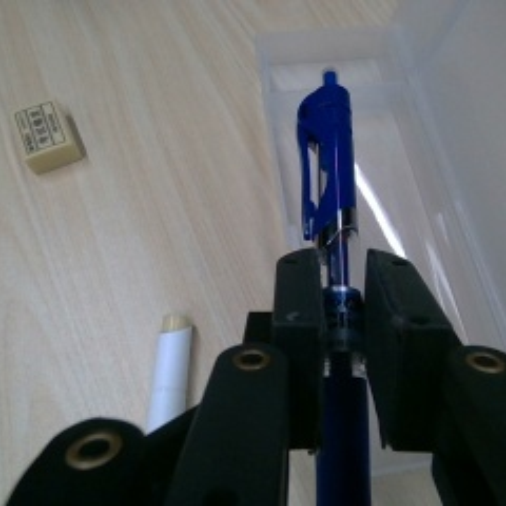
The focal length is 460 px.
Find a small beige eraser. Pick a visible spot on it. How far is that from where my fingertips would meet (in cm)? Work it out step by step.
Where the fingertips would meet: at (330, 279), depth ≈ 11.2 cm
Small beige eraser: at (45, 133), depth ≈ 21.1 cm
Ahead = object depth - fingertip depth = 21.1 - 11.2 = 9.9 cm
Right of the fingertips ≈ -12.4 cm
Down from the fingertips ≈ -6.2 cm
Straight-line distance = sqrt(ahead^2 + right^2 + down^2) = sqrt(9.9^2 + (-12.4)^2 + (-6.2)^2) = 17.0 cm
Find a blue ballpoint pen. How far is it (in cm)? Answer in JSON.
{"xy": [323, 110], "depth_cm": 11.9}
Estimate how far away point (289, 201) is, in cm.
21.5
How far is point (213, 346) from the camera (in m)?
0.183
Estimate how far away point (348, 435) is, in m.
0.083
